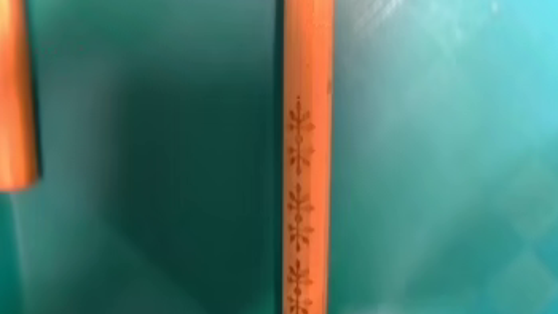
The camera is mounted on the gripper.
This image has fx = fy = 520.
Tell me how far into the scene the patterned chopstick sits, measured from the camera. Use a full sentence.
The patterned chopstick appears at a camera distance of 3.4 inches.
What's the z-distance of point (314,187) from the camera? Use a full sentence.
Relative to the camera, point (314,187) sits at a depth of 3.4 inches.
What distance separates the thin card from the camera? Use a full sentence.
I can't spot any thin card.
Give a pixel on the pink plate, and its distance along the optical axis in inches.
This image doesn't seem to have a pink plate in it.
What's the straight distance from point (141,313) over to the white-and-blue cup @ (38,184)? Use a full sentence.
The camera can't see the white-and-blue cup from here.
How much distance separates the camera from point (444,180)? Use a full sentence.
The photo places point (444,180) at a depth of 3.6 inches.
